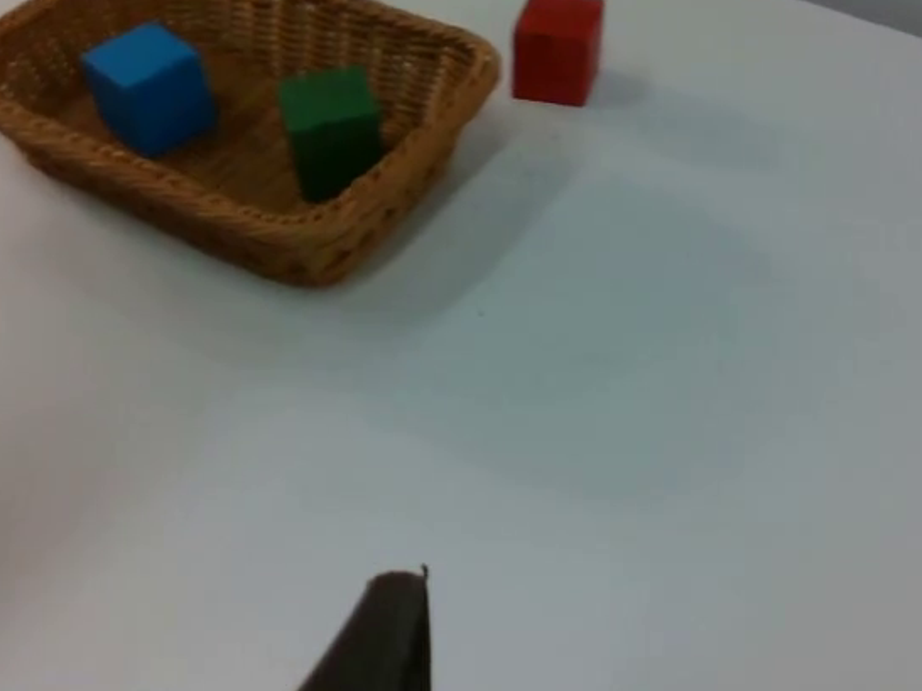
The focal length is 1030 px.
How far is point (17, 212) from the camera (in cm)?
60.1
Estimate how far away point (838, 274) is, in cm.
55.4
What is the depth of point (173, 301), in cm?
55.1
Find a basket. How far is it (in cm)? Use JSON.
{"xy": [326, 259], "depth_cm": 53.2}
